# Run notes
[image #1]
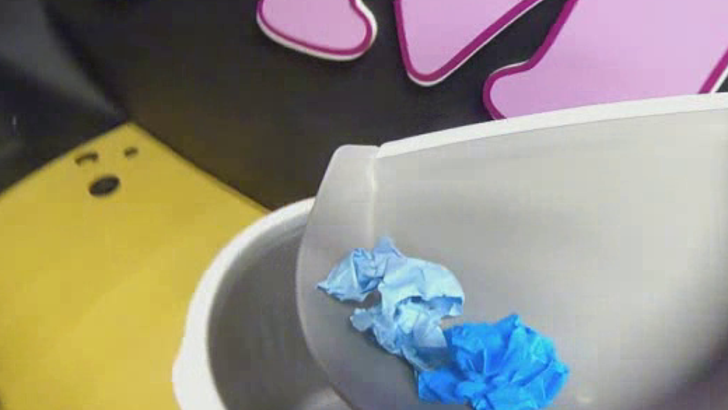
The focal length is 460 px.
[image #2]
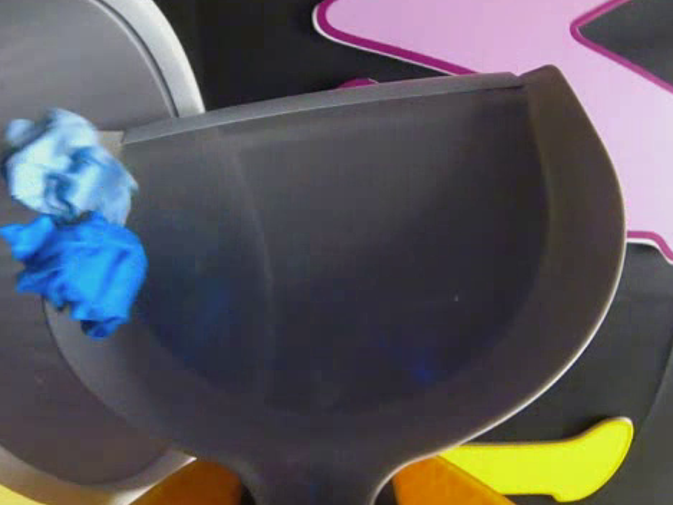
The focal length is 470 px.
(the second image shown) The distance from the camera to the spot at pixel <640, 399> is 31.8 cm.
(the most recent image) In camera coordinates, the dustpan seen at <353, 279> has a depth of 15.9 cm.
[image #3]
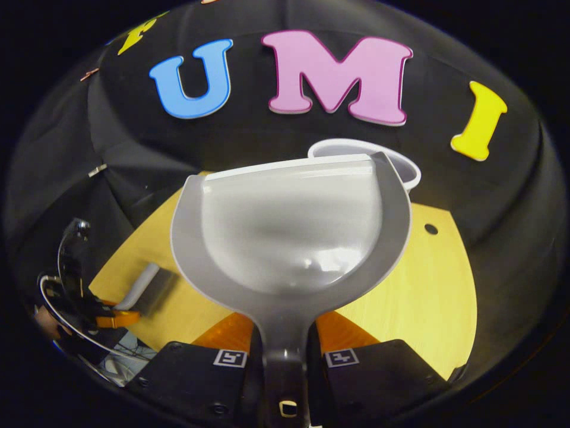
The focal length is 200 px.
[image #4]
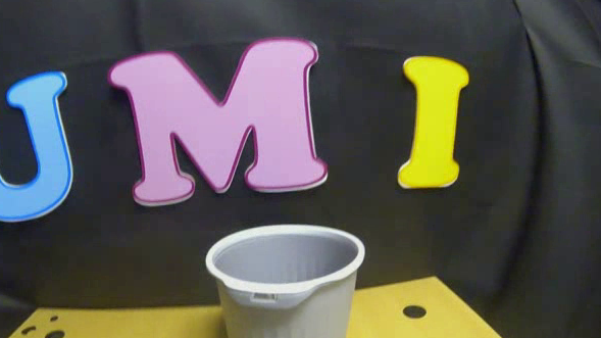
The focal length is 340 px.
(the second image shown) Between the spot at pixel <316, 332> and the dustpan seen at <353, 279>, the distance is 2.5 cm.
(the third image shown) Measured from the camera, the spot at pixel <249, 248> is 16.1 cm away.
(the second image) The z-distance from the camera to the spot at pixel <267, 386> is 15.1 cm.
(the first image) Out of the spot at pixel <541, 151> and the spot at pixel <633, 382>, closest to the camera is the spot at pixel <633, 382>.
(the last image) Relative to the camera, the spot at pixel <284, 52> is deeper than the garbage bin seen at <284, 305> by 18.4 cm.
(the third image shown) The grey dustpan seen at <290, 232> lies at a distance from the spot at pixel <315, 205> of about 3.3 cm.
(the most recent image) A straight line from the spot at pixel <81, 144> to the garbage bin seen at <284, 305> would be 42.8 cm long.
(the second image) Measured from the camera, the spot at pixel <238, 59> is 27.7 cm away.
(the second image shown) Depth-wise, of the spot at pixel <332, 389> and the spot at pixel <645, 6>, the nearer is the spot at pixel <332, 389>.
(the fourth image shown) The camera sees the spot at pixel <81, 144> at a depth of 44.9 cm.
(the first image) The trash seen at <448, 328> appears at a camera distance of 15.7 cm.
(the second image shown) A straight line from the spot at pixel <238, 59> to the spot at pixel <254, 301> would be 20.5 cm long.
